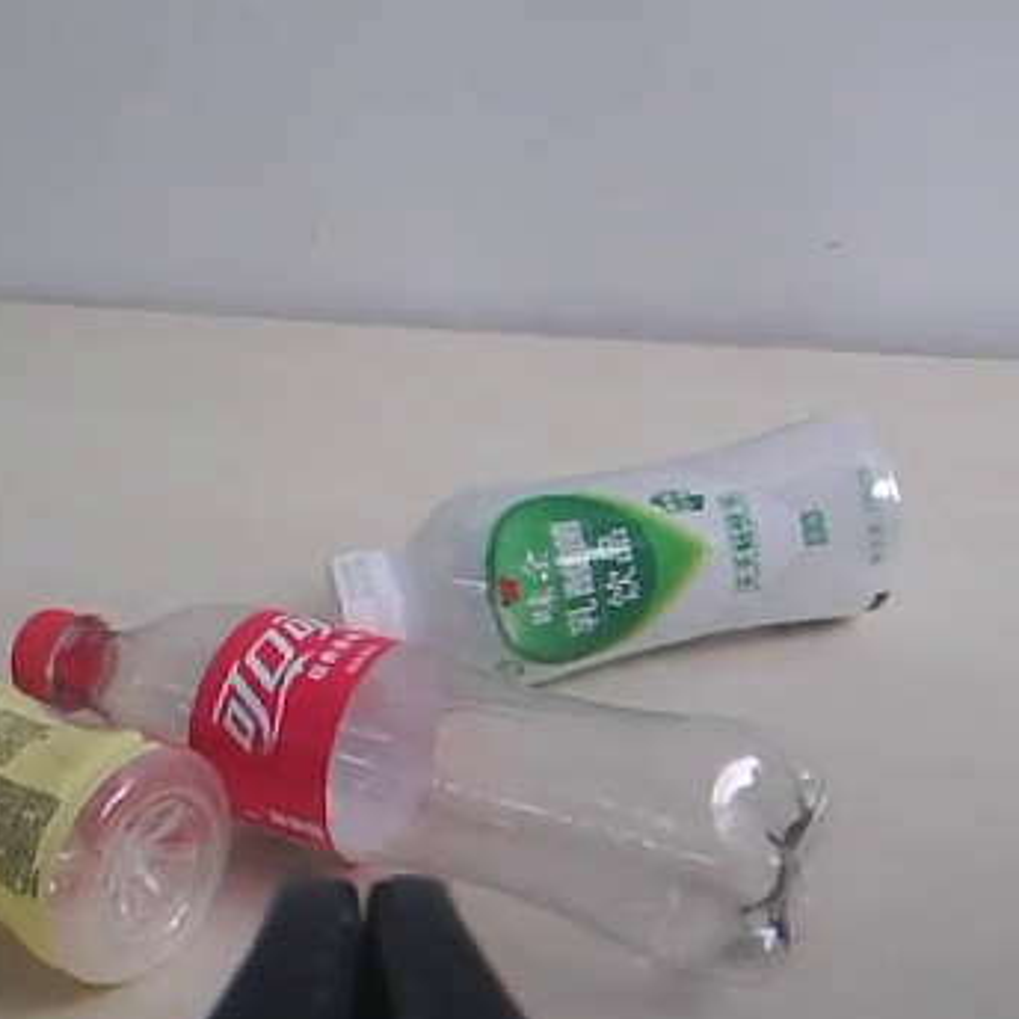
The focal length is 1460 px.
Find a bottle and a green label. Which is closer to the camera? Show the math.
Bottle: at (84, 836), depth ≈ 35.8 cm
Green label: at (585, 570), depth ≈ 43.7 cm
Comparison: 35.8 < 43.7
Closer: bottle
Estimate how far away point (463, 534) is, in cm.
44.9
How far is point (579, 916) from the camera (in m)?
0.383
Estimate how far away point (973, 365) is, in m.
0.626
